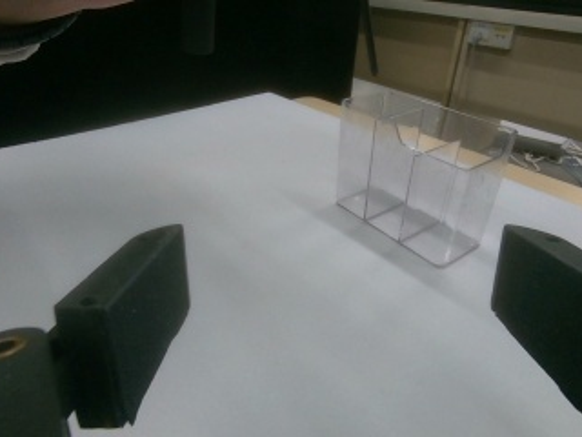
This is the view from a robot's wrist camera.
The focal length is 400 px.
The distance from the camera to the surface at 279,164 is 460 millimeters.
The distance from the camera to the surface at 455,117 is 314 millimeters.
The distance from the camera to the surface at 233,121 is 578 millimeters.
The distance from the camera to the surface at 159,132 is 537 millimeters.
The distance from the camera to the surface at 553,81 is 1365 millimeters.
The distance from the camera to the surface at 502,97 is 1515 millimeters.
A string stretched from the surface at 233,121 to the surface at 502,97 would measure 1350 millimeters.
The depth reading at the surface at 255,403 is 214 millimeters.
